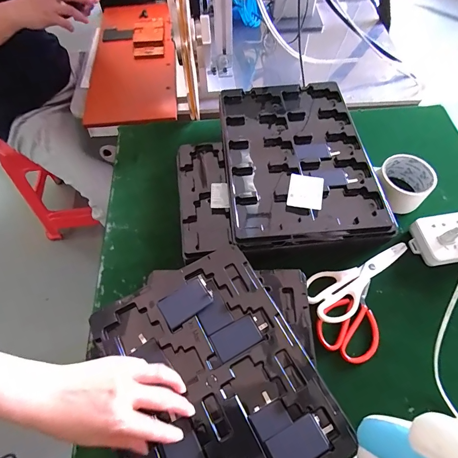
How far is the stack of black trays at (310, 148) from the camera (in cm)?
55.6
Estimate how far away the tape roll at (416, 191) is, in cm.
55.0
